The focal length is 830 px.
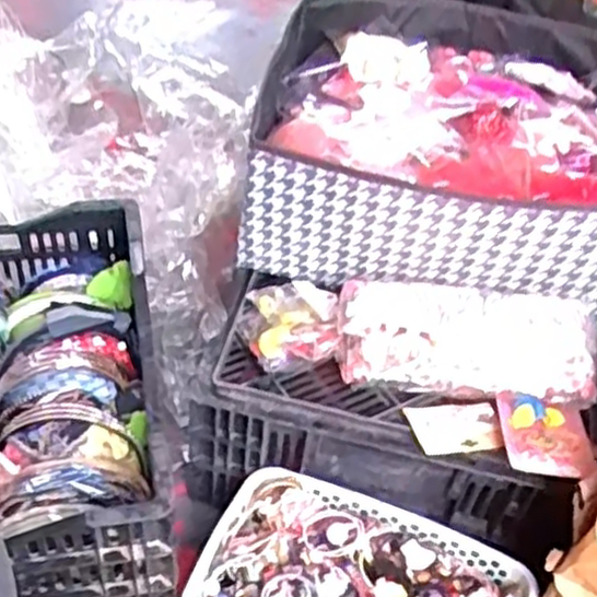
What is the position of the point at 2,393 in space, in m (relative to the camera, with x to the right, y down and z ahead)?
(-0.286, 0.091, 0.784)

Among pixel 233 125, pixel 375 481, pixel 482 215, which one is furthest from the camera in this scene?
pixel 233 125

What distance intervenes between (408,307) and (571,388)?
166mm

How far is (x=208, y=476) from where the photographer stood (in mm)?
885

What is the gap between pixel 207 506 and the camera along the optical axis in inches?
35.51

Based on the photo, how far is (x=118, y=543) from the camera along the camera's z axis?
65.6cm

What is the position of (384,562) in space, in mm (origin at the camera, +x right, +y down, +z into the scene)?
(81, 250, 774)

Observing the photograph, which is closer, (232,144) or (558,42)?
(558,42)

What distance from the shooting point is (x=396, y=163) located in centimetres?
79.2

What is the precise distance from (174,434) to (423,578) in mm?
332

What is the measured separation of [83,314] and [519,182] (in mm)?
442

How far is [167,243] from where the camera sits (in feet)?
3.28

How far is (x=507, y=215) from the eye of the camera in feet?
2.44

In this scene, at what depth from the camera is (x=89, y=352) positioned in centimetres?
80.7

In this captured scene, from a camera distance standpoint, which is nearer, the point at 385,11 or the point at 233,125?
the point at 385,11

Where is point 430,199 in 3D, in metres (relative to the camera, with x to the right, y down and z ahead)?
(0.116, -0.087, 0.748)

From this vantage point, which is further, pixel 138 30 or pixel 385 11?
pixel 138 30

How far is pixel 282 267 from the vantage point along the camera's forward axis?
879mm

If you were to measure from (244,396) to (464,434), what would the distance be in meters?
0.21

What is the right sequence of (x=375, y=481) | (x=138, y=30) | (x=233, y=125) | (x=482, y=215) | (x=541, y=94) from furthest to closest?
1. (x=138, y=30)
2. (x=233, y=125)
3. (x=541, y=94)
4. (x=375, y=481)
5. (x=482, y=215)

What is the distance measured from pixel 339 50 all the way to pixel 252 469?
18.54 inches

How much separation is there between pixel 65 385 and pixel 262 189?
268 mm

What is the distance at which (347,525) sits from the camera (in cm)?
78.4
